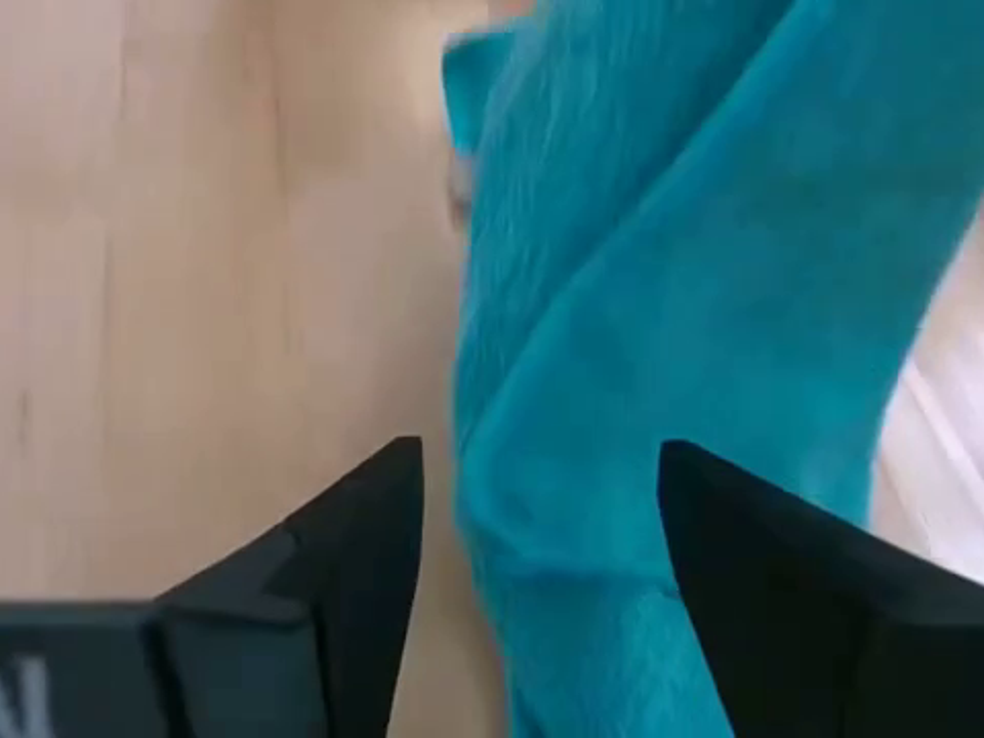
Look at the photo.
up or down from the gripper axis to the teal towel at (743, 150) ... up
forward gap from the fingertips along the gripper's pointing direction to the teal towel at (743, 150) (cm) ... 1.6
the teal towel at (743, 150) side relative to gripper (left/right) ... right
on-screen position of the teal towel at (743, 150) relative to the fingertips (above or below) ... above
